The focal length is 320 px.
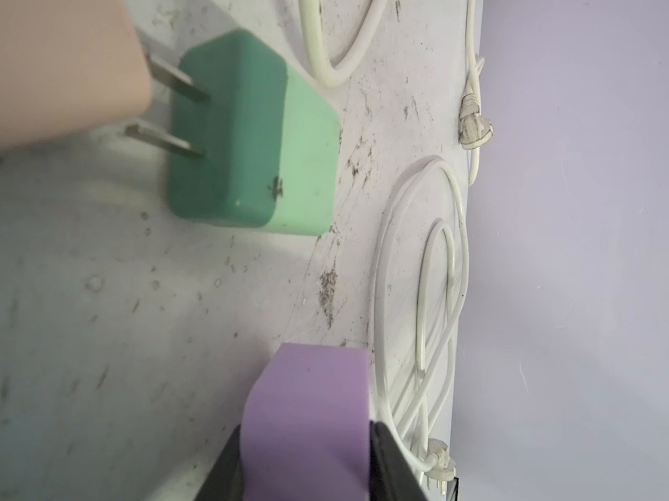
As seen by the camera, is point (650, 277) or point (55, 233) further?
point (650, 277)

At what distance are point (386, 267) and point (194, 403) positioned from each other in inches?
5.62

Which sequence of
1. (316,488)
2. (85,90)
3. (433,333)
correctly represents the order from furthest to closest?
(433,333) > (316,488) > (85,90)

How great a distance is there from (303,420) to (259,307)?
0.156 ft

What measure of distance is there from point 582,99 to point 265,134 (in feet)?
1.740

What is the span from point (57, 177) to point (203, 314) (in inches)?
1.93

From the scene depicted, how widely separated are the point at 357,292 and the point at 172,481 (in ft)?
0.391

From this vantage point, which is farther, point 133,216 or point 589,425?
point 589,425

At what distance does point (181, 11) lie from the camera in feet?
0.277

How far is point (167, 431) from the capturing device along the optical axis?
87 mm

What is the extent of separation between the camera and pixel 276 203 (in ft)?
0.266

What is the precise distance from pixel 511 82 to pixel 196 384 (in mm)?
557

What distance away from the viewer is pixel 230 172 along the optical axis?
0.233 ft

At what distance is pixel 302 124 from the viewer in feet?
0.293

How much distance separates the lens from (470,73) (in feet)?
1.270

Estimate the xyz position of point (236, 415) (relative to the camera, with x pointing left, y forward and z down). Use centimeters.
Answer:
(3.4, 11.0, 5.4)

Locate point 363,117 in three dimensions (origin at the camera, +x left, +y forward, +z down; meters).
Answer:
(-0.015, 0.177, -0.066)

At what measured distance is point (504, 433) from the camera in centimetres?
49.6

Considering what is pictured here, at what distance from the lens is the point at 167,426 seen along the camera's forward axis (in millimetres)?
87

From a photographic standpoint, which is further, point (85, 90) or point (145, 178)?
point (145, 178)

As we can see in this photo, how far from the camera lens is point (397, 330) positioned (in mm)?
246

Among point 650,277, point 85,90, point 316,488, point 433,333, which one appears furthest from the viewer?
point 650,277

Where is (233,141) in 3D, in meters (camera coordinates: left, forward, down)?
(0.023, 0.071, -0.023)
